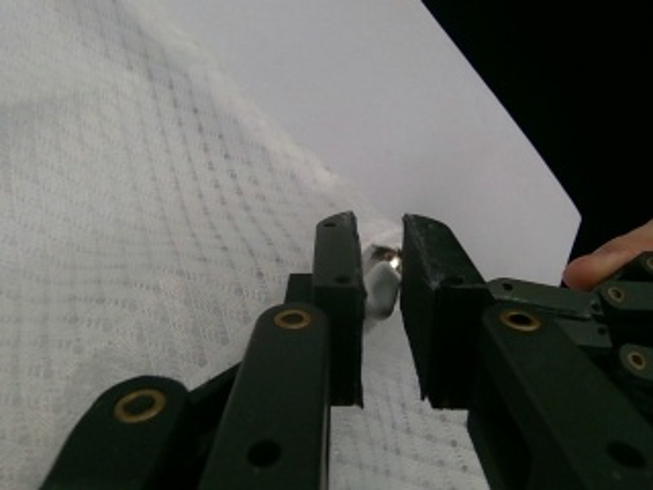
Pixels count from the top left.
Which is nearer to us in this shot, the spot at (x=127, y=413) or the spot at (x=247, y=94)?
Answer: The spot at (x=127, y=413).
Is the spot at (x=343, y=194) farther from the camera than the spot at (x=84, y=99)?
Answer: Yes.
Check: the spot at (x=443, y=460) nearer than 21 centimeters to camera?
Answer: Yes.
